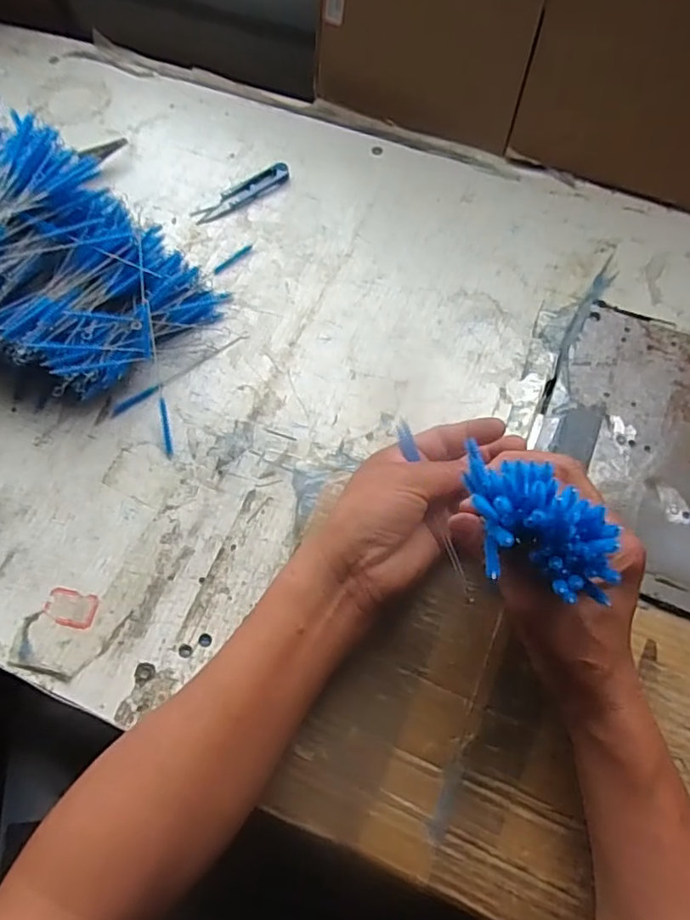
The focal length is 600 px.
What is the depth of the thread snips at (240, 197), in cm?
56.9
